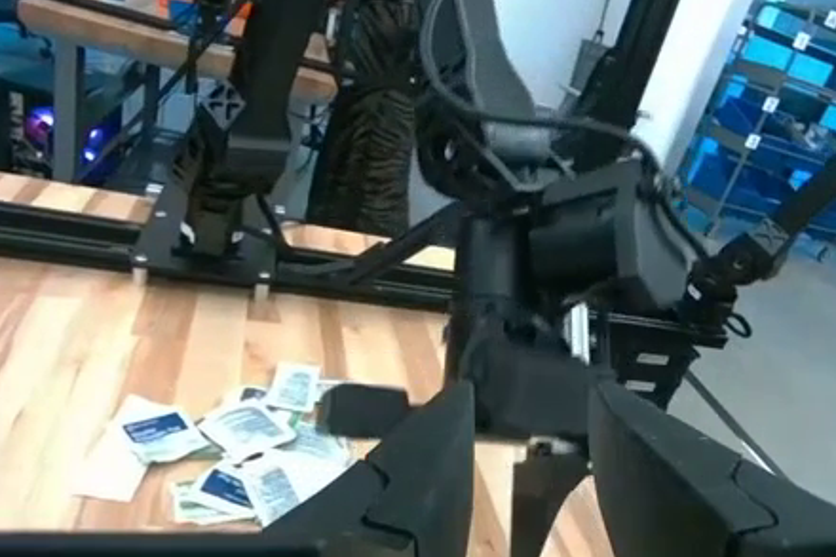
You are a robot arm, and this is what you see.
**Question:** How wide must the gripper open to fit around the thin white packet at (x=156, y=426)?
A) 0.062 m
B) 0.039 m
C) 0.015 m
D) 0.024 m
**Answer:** B) 0.039 m

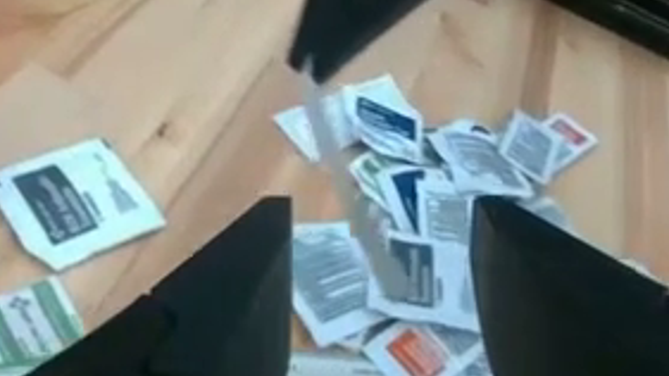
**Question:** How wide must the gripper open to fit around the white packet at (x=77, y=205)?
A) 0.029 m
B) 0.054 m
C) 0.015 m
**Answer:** B) 0.054 m

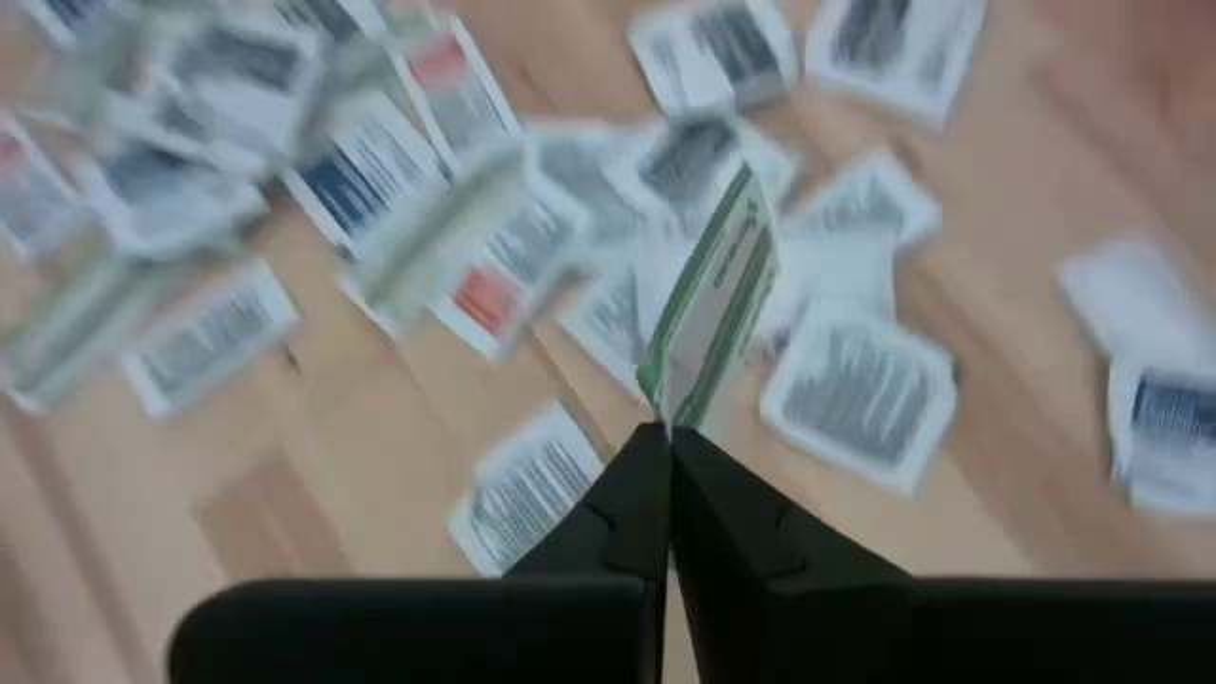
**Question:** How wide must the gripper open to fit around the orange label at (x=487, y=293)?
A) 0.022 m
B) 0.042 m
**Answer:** A) 0.022 m

